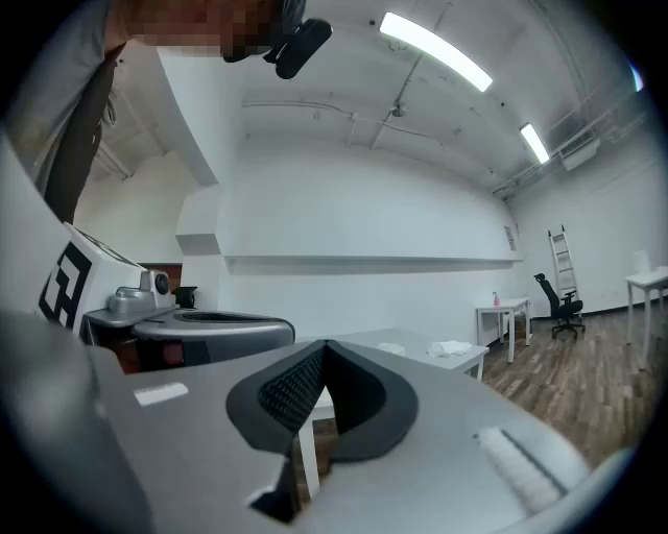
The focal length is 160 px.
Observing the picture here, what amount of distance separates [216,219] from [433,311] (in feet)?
8.381

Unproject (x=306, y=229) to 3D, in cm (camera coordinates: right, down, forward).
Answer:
(-24.5, -33.3, 147.5)

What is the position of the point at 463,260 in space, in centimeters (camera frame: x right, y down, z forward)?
(196.1, -6.7, 194.4)

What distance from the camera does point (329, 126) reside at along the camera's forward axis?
63.69 inches

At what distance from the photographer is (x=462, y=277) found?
1982 mm

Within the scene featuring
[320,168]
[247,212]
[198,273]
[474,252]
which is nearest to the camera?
[198,273]

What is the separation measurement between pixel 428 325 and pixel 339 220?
166.2cm

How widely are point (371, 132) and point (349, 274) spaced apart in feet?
6.193

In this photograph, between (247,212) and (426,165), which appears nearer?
(247,212)

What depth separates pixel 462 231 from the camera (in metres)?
1.971

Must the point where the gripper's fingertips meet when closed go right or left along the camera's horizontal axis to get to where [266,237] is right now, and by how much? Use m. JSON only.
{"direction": "left", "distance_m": 0.597}

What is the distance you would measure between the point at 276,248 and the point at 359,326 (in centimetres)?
113.8

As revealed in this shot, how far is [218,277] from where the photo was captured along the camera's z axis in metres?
1.192

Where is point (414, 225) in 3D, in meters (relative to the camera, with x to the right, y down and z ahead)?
(1.011, -0.475, 1.765)

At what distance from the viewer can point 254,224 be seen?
1.384 metres

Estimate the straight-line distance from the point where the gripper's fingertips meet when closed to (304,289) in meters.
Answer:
1.463

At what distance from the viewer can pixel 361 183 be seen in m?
1.727

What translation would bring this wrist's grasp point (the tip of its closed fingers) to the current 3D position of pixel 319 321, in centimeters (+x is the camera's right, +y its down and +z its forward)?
(-11.2, 51.1, 139.3)

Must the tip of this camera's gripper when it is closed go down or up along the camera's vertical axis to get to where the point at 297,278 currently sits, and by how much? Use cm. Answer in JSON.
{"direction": "down", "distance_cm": 8.9}

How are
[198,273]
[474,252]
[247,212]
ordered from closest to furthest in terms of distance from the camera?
[198,273] < [247,212] < [474,252]

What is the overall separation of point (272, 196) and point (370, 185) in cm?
112.2

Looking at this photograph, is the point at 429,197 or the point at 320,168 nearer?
the point at 320,168

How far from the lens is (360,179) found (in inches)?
68.34

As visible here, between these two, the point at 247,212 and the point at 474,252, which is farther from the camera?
the point at 474,252

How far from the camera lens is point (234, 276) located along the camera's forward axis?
1.411 meters

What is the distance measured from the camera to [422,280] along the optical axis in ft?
5.968

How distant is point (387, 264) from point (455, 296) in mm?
1215
